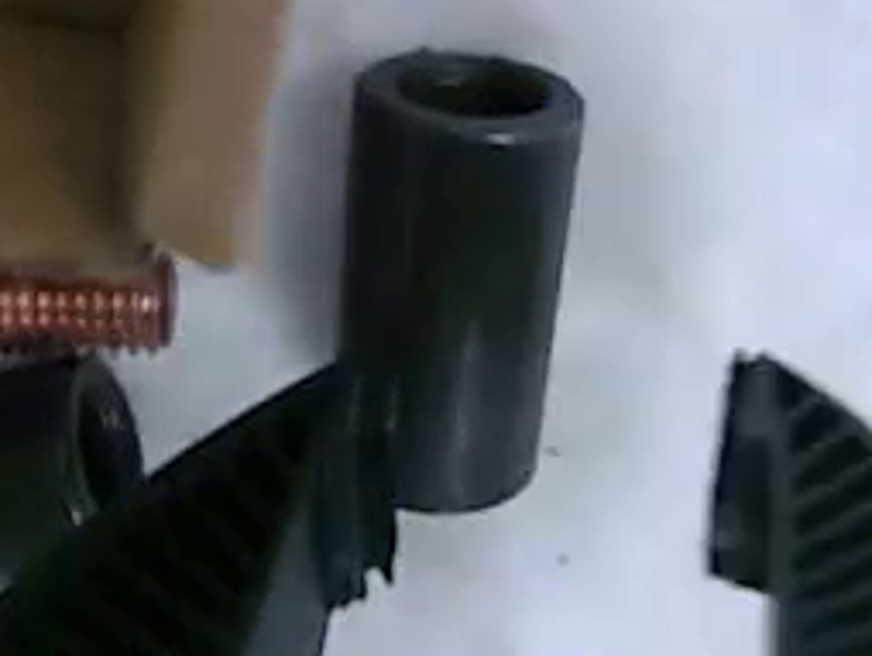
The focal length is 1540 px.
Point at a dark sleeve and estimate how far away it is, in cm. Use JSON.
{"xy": [468, 273], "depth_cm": 12.1}
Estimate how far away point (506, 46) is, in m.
0.132
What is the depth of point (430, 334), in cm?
12.2
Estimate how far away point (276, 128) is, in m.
0.135
